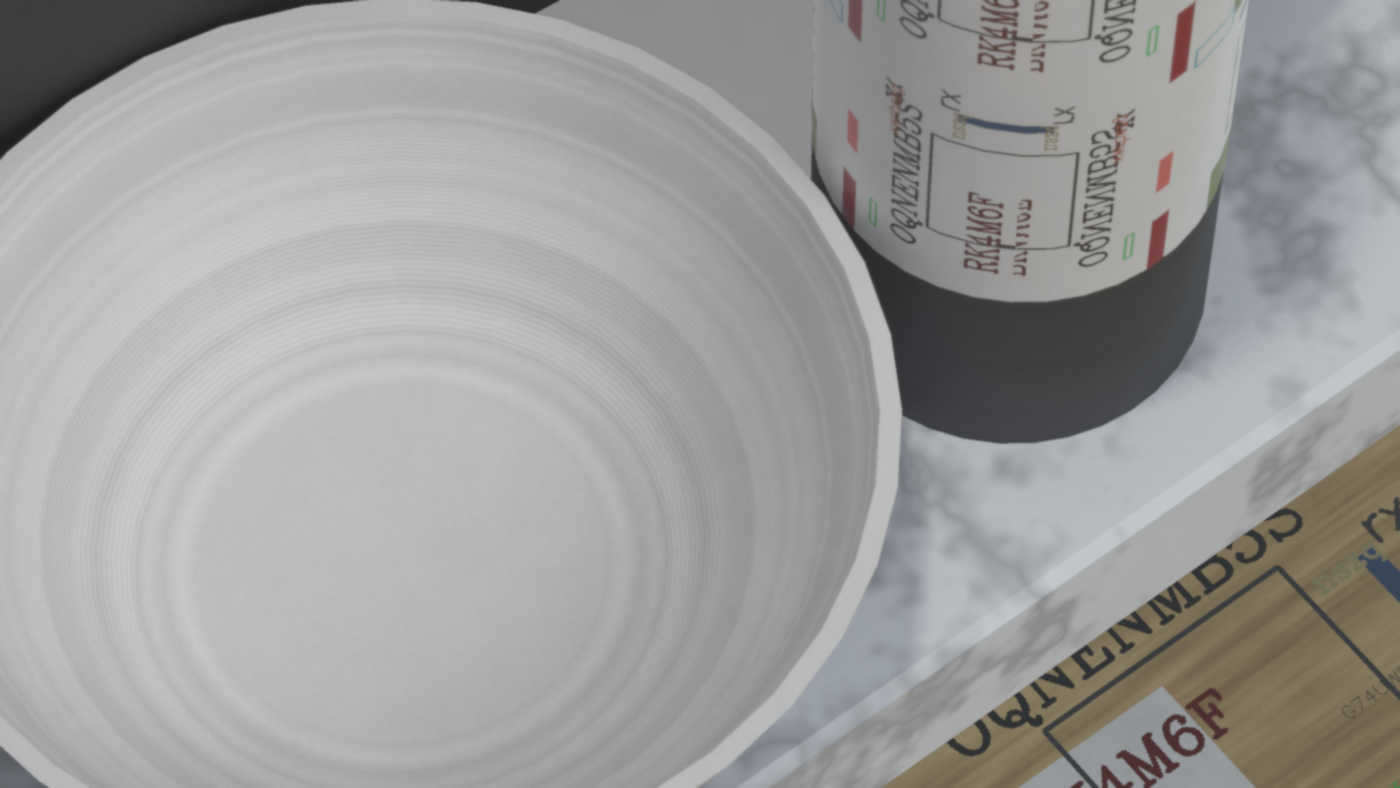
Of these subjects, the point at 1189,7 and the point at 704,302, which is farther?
the point at 704,302

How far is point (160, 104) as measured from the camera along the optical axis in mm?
784

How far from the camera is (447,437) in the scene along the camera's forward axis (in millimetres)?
796

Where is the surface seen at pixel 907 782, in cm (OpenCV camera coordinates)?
(5.9, 11.1, 154.8)

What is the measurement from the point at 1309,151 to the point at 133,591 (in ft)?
0.63

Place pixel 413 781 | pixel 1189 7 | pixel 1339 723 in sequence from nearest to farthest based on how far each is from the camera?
pixel 1189 7, pixel 413 781, pixel 1339 723

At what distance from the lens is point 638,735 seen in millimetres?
761

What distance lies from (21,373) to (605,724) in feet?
0.32

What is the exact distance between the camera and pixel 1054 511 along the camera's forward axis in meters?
0.79

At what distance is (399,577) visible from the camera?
2.572 ft

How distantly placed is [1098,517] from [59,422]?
0.499 feet

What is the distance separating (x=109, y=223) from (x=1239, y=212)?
171mm

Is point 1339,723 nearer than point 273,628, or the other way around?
point 273,628

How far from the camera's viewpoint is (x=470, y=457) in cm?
79.4

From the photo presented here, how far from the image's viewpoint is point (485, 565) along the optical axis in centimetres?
78.5

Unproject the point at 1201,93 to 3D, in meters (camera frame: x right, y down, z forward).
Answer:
(0.068, -0.041, 0.738)

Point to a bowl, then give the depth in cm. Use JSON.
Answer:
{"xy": [423, 414], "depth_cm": 79.8}

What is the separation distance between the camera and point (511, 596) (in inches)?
30.79
